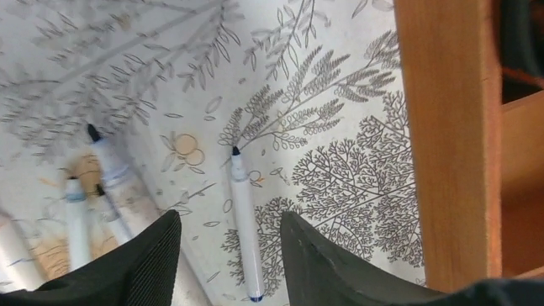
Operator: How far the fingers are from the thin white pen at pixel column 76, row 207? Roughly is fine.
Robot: approx. 7 cm
